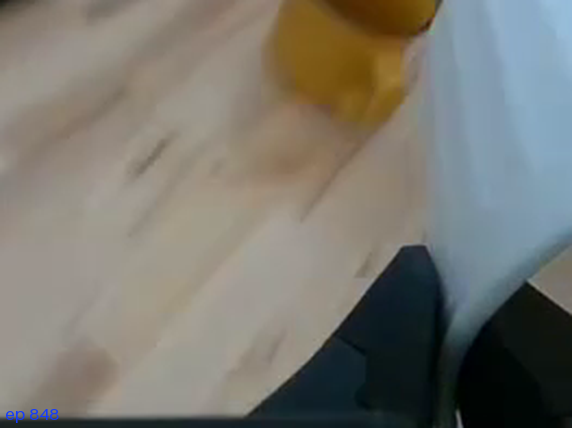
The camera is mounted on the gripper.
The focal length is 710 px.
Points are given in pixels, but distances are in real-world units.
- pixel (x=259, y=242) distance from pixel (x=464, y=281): 37.6 centimeters.
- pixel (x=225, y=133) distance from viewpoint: 49.5 centimeters.
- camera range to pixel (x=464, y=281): 8.7 centimeters.
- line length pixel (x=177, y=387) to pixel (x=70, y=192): 13.3 centimeters.
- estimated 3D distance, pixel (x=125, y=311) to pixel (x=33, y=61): 18.3 centimeters.
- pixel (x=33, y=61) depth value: 47.6 centimeters.
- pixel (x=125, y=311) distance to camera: 41.2 centimeters.
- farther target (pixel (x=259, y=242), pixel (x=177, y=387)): Pixel (x=259, y=242).
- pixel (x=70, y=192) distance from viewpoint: 43.8 centimeters.
